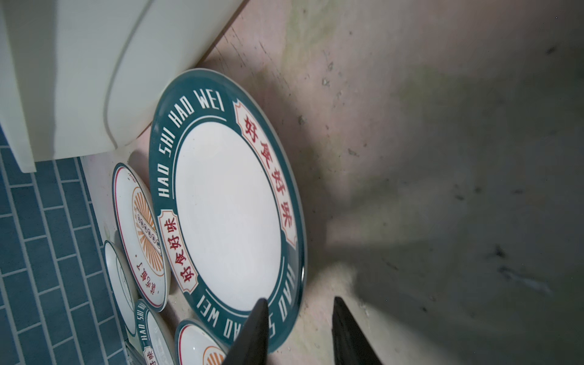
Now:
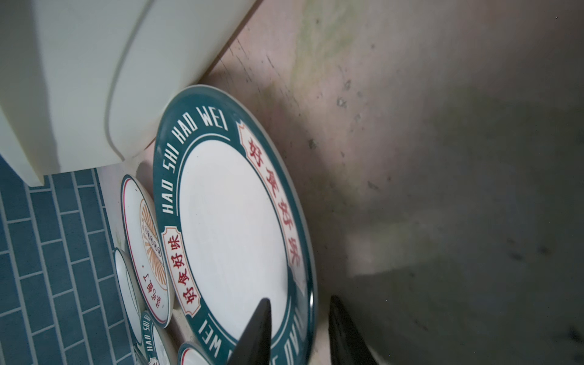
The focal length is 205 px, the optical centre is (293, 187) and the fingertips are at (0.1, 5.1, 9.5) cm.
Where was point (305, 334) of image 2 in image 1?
[297, 284]
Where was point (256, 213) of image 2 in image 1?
[252, 186]
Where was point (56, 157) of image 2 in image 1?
[53, 142]
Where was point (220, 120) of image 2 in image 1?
[216, 102]
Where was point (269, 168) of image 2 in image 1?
[263, 141]
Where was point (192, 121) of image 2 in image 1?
[189, 105]
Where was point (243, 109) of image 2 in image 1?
[240, 89]
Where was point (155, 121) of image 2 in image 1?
[151, 106]
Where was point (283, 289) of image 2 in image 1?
[277, 252]
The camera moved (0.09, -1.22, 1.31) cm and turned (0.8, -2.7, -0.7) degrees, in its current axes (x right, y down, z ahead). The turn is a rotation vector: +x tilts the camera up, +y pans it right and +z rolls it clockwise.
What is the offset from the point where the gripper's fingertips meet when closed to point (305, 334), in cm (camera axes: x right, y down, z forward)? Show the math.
Match in image 1: (297, 284)
Lens distortion: small
Without the rotation = (297, 284) rotated by (-0.8, 2.7, 0.7) degrees = (306, 288)
Parallax in y = 288 - 334 = -46 px
Pixels from centre = 288 - 187 = 101 px
Depth = (focal length · move down - pixels from centre · move ahead) / parallax = (205 · (-1.22) - 101 · 1.31) / (-46) = (-250.1 - 132.31) / (-46) = -382.41 / (-46) = 8.3 cm
Right of the camera ≈ 0.5 cm
Down from the camera ≈ 5.5 cm
Offset = (right, down, depth) - fingertips = (0.5, 5.5, 8.3) - (0.1, 5.1, 9.5) = (0.4, 0.4, -1.2) cm
Would the fingertips close on that exact spot? yes
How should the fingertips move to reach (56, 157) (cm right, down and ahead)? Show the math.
Match in image 1: (53, 142)
Lens distortion: small
Without the rotation = (53, 142) rotated by (-0.8, 2.7, 0.7) degrees = (76, 145)
Parallax in x = 76 - 56 = 20 px
Pixels from centre = 76 - 293 = -217 px
Depth = (focal length · move right - pixels from centre · move ahead) / parallax = (205 · 0.09 - (-217) · 1.31) / 20 = (18.45 - (-284.27)) / 20 = 302.72 / 20 = 15.1 cm
Right of the camera = (x - centre x) · depth / focal length = (56 - 293) · 15.1 / 205 = -17.5 cm
Down from the camera = (y - centre y) · depth / focal length = (157 - 187) · 15.1 / 205 = -2.2 cm
Offset = (right, down, depth) - fingertips = (-17.5, -2.2, 15.1) - (0.1, 5.1, 9.5) = (-17.6, -7.3, 5.6) cm
Would the fingertips close on that exact spot? no
